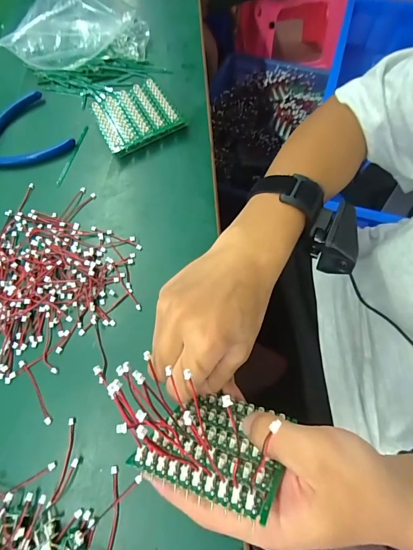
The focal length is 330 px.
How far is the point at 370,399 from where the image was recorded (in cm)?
40.5

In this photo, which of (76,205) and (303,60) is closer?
(76,205)

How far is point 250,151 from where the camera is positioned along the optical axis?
776 mm

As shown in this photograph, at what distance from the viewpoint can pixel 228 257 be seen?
24.3 centimetres

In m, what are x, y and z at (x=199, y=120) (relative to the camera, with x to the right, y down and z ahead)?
(-0.008, -0.183, 0.367)

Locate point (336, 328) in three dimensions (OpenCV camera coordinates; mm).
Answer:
(169, 66, 446)

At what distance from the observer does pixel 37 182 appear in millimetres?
360

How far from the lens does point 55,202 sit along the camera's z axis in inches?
13.73

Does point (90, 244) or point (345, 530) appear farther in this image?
point (90, 244)

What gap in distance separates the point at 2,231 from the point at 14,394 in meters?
0.161

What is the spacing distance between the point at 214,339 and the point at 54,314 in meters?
0.175

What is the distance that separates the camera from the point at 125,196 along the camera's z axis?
1.144 ft

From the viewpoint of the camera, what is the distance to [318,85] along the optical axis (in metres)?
0.912

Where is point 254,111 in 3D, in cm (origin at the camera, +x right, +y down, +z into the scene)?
(12.3, -42.9, 80.7)

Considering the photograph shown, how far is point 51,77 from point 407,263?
476mm

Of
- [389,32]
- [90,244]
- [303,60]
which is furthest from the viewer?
[303,60]

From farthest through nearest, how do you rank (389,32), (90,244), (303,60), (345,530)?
(303,60) > (389,32) > (90,244) > (345,530)

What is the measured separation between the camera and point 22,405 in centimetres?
29.1

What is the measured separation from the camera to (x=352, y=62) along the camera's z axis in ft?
2.801

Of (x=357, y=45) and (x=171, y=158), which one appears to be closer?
(x=171, y=158)

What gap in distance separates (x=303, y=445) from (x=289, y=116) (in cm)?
81.1

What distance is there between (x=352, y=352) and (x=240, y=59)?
957mm

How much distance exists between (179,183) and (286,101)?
631 mm
